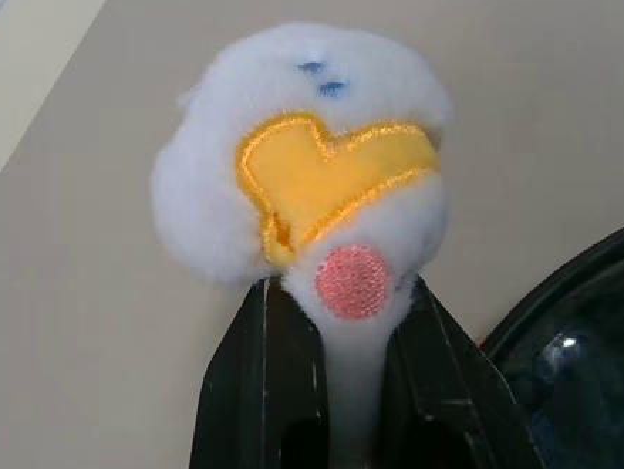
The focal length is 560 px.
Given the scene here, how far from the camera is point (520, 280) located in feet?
0.445

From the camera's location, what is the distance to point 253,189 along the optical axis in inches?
3.15

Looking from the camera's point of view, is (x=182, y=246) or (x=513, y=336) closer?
(x=182, y=246)

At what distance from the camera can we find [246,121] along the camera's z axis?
0.082 m

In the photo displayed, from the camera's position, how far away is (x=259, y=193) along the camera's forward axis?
0.261ft

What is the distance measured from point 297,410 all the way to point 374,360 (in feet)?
0.044

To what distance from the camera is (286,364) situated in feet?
0.213

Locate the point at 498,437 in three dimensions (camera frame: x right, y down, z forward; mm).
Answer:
(20, 22, 63)

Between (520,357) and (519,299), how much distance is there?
0.55 inches

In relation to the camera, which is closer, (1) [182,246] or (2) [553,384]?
(1) [182,246]

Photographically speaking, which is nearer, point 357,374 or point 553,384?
point 357,374

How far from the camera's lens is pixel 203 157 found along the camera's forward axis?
0.268 ft

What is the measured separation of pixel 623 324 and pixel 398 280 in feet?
0.250

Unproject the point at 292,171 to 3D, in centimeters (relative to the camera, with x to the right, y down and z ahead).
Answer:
(-0.3, -0.9, 7.8)

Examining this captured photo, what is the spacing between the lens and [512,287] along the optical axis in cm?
13.6

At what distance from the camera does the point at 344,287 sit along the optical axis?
7.0 cm

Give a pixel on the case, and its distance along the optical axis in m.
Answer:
[623,364], 0.121 m

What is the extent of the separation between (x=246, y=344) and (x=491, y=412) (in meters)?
0.029
